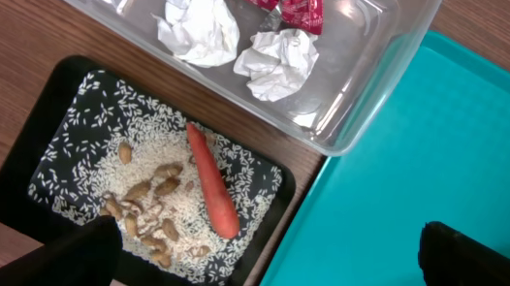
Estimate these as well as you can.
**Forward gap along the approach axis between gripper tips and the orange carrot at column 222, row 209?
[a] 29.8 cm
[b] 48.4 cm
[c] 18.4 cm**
[c] 18.4 cm

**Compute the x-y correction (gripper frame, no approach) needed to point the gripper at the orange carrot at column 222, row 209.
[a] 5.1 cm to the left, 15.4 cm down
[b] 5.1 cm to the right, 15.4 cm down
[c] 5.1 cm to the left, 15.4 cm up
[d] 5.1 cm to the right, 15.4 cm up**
[a] 5.1 cm to the left, 15.4 cm down

